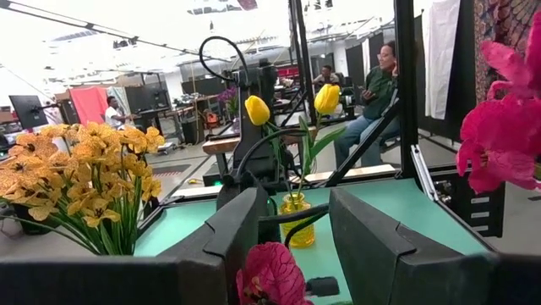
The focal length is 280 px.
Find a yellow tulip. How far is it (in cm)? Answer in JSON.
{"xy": [256, 106], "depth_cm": 41.5}
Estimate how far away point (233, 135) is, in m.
2.024
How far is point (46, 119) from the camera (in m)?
3.565
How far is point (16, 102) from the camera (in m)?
3.250
